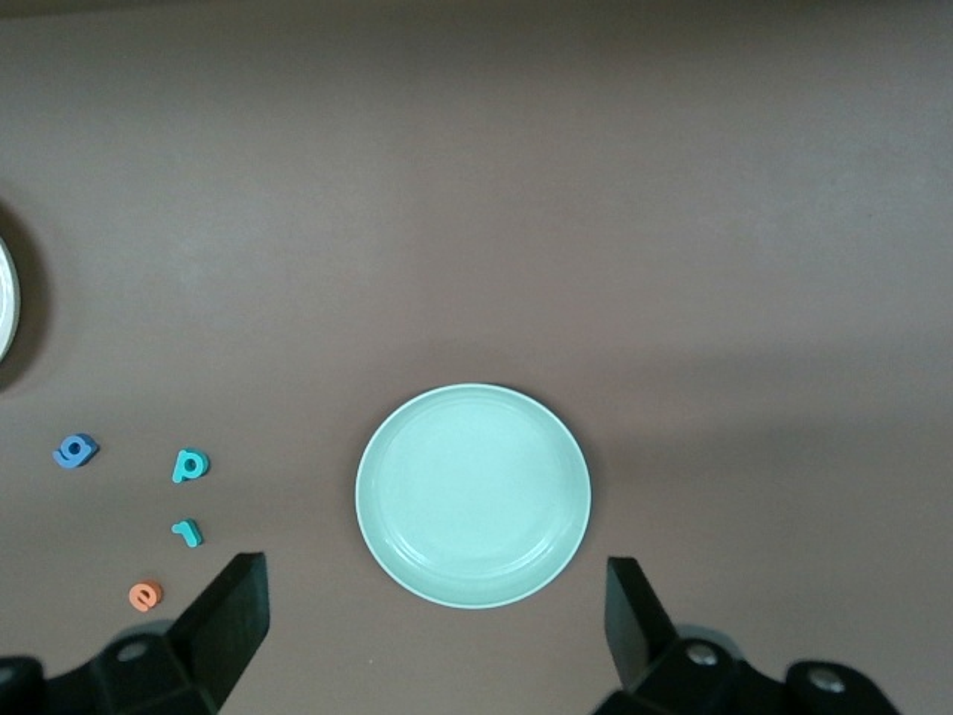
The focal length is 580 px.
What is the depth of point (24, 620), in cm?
53.6
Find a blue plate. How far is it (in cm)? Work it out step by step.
Pixel: (474, 495)
Endpoints: (356, 496), (590, 496)
Size in the image = 590 - 356 = 234 px
Real size: about 19.8 cm
Distance = focal length * real size / size in the image = 580 * 19.8 / 234 = 49.1 cm
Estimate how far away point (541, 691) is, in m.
0.535
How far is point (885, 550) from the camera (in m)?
0.507
